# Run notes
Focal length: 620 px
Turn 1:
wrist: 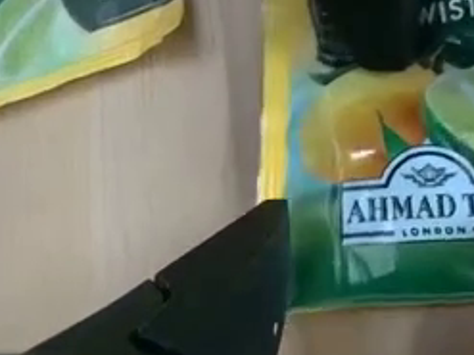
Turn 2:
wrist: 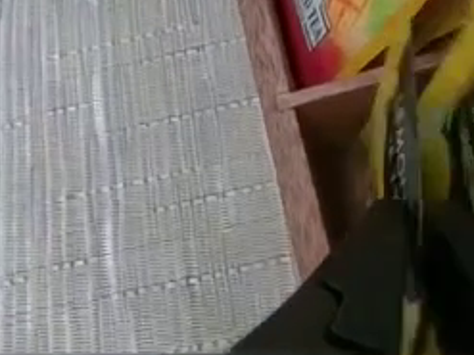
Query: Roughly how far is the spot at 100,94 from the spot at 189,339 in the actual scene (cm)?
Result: The distance separating the spot at 100,94 and the spot at 189,339 is roughly 9.0 cm.
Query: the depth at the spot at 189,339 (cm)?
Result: Relative to the camera, the spot at 189,339 sits at a depth of 19.0 cm.
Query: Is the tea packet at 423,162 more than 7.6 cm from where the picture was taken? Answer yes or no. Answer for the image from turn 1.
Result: yes
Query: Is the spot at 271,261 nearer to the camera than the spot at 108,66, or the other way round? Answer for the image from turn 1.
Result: In the depth comparison of the spot at 108,66 and the spot at 271,261, the closer one is the spot at 271,261.
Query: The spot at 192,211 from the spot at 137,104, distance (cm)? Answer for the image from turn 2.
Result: distance from the spot at 192,211 to the spot at 137,104 is roughly 4.5 cm
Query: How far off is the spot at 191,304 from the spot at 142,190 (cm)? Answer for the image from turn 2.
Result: A straight line from the spot at 142,190 to the spot at 191,304 would be 4.1 cm long.
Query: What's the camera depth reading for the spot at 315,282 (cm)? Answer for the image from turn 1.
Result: From where the picture was taken, the spot at 315,282 is about 10.5 cm away.
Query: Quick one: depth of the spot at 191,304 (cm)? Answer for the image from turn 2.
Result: The camera's distance to the spot at 191,304 comes out to 19.3 cm.
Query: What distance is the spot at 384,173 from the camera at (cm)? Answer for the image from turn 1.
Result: Seen from the camera, the spot at 384,173 lies at a depth of 10.6 cm.
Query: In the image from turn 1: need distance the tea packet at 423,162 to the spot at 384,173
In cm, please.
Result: The distance of the tea packet at 423,162 from the spot at 384,173 is about 0.7 cm.
